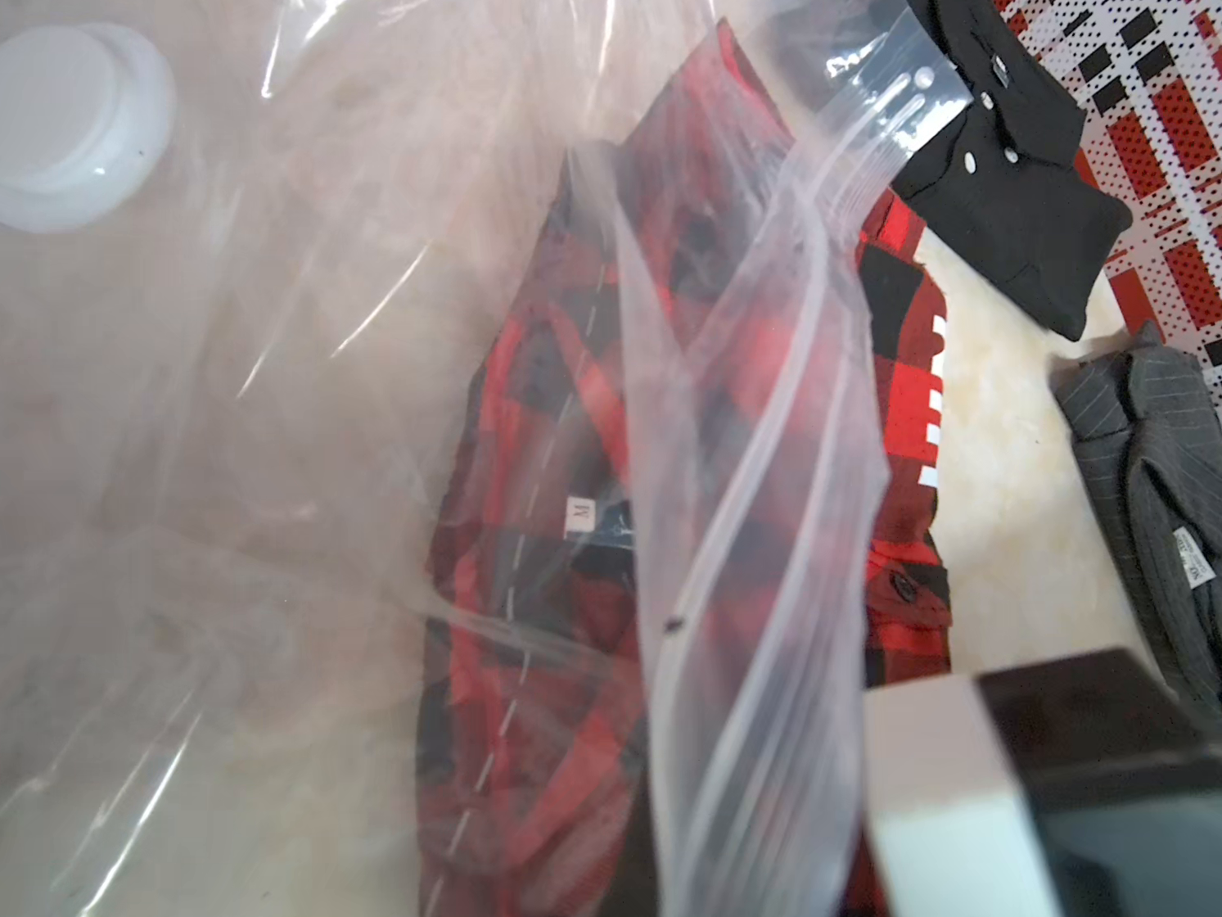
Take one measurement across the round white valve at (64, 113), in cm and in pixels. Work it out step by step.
True span ≈ 6.0 cm
Endpoints: (59, 26), (72, 227)
Apparent span = √((72 - 59)² + (227 - 26)²) = 201 px
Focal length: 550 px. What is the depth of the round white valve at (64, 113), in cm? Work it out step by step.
Distance from the camera = focal length × true span / apparent span = 550 × 6.0 / 201 = 16.4 cm
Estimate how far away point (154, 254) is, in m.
0.16
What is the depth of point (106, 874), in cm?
13.0
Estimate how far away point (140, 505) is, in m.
0.15
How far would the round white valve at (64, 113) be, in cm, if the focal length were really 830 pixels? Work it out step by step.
Distance from the camera = focal length × true span / apparent span = 830 × 6.0 / 201 = 24.8 cm
